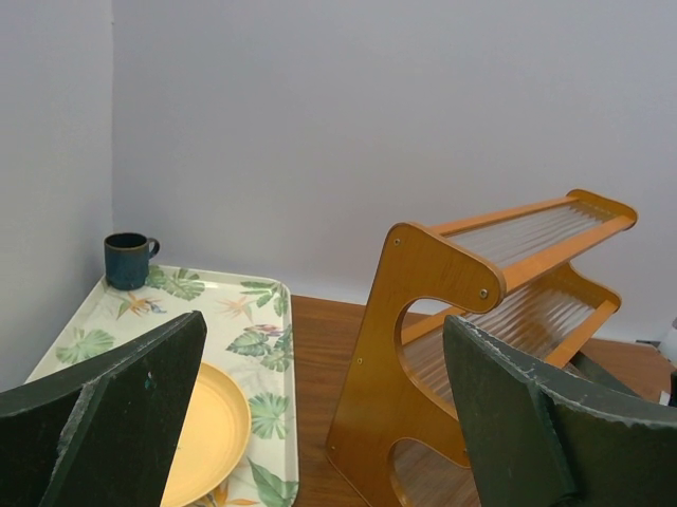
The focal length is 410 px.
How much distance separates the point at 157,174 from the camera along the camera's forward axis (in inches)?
27.30

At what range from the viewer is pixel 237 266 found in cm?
78.1

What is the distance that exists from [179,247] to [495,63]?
0.625 metres

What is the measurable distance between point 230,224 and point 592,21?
67.3cm

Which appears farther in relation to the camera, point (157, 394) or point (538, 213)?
point (538, 213)

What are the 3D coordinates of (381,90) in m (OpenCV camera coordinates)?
(0.058, -0.266, 0.655)

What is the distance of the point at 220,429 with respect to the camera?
1.537 ft

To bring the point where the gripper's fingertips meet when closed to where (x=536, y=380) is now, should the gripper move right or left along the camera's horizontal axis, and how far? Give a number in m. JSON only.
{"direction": "right", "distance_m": 0.049}

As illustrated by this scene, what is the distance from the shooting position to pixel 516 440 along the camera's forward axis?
9.0 cm

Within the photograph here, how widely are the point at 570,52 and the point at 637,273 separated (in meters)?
0.482

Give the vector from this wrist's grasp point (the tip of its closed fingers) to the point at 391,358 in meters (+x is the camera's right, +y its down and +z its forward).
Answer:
(0.051, 0.069, 0.230)

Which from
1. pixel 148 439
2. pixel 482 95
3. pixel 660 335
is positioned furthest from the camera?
pixel 660 335

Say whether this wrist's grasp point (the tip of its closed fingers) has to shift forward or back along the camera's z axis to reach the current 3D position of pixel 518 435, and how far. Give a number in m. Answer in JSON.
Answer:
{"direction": "back", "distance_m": 0.060}

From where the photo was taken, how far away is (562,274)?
710 mm

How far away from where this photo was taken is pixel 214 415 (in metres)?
0.482

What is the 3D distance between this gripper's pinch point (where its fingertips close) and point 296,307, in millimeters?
598

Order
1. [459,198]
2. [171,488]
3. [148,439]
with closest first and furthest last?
[148,439] < [171,488] < [459,198]

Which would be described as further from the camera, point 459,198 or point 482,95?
point 459,198

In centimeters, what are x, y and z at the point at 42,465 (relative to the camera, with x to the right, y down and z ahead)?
(-4.9, 3.4, 6.6)

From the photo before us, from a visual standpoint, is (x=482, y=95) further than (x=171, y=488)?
Yes

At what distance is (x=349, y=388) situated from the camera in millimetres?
427

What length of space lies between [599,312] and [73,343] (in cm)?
75.3

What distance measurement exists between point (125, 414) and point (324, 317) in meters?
0.640

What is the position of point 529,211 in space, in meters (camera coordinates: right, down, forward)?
(0.235, -0.058, 0.523)

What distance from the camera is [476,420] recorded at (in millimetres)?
115

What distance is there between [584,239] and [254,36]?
0.532 m

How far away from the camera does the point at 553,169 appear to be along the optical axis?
0.734 m
